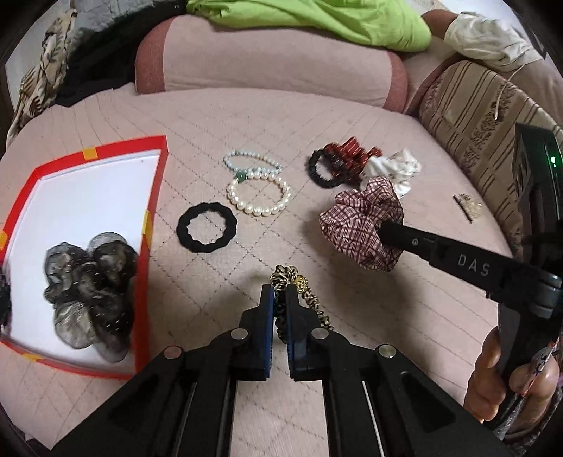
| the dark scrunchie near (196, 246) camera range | 18.4 centimeters |
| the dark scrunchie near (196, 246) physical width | 5.8 centimeters |
